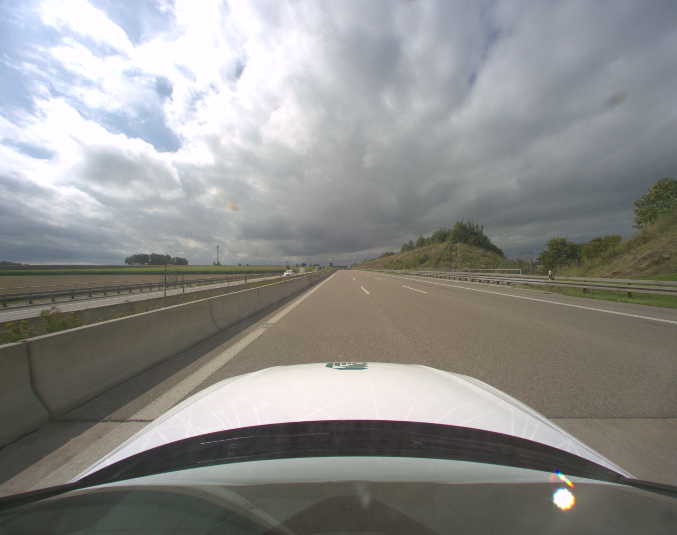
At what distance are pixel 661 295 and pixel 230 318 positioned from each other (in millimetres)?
18375

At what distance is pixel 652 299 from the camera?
11585mm

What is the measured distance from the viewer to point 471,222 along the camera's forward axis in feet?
214

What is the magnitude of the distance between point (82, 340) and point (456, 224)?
237 feet

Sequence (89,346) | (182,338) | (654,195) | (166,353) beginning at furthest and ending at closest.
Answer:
(654,195) → (182,338) → (166,353) → (89,346)

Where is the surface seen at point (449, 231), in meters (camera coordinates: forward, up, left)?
(76.79, 10.35, -32.31)

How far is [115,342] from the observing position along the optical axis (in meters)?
3.60

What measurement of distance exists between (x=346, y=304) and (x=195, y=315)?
6.03 metres

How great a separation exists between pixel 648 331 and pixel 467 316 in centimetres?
378

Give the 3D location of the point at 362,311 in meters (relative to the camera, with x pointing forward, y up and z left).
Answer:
(8.92, -1.58, -0.68)

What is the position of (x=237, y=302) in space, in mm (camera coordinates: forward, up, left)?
(7688, -1085, 3206)

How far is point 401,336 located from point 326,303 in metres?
5.75

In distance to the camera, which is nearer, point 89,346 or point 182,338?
point 89,346

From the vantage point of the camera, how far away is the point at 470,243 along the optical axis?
62.5 metres

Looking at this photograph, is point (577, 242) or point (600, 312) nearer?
point (600, 312)

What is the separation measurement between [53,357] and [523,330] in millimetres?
8231

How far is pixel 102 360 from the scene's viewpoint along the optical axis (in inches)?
131

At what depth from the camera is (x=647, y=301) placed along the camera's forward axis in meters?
9.87

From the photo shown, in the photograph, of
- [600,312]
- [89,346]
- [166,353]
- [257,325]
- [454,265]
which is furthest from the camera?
[454,265]

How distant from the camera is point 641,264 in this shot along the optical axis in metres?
14.8

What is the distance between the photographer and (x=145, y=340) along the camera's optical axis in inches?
161

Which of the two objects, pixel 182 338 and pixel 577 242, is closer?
pixel 182 338

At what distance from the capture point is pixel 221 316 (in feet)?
21.8
